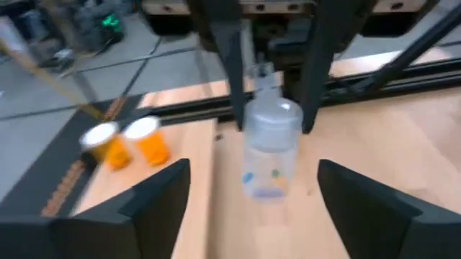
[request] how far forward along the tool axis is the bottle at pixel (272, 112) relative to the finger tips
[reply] around 0.8 in
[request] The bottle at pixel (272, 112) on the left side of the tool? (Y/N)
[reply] N
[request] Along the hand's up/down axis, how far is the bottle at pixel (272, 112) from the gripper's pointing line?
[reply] up by 0.9 in
